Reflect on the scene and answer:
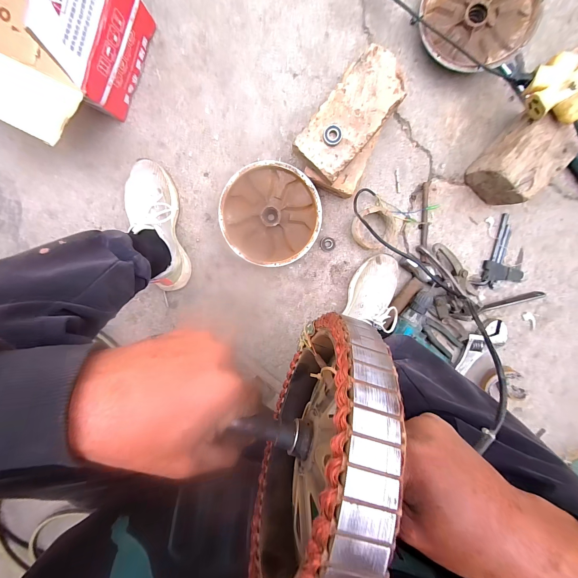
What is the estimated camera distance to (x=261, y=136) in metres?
0.594

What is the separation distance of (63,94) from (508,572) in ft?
2.531

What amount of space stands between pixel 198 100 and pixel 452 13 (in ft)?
1.768

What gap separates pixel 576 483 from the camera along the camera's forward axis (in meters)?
0.253

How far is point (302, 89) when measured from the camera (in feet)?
1.897

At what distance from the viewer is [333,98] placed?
49.8cm

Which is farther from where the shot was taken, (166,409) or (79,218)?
(79,218)

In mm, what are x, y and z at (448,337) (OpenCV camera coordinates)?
(402, 121, 679)

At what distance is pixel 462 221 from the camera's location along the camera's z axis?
63.3 centimetres

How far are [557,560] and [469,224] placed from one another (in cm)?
63.1

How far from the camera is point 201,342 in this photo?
7.38 inches

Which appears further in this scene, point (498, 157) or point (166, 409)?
point (498, 157)

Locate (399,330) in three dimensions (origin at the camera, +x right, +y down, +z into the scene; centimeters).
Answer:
(25.7, 9.5, 62.6)

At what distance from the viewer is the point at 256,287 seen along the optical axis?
2.132 feet

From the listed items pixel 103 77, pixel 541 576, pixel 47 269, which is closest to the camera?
pixel 541 576

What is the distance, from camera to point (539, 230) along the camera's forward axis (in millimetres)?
641

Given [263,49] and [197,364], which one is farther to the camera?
[263,49]

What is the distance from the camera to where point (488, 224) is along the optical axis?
63.3 cm

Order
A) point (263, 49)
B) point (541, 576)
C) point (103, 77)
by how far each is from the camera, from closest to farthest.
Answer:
point (541, 576) < point (103, 77) < point (263, 49)

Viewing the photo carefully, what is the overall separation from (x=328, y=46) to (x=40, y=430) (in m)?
0.750

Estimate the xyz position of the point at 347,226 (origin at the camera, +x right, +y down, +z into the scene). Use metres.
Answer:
(0.136, -0.145, 0.630)

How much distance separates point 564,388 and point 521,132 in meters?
0.683

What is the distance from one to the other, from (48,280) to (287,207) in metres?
0.432
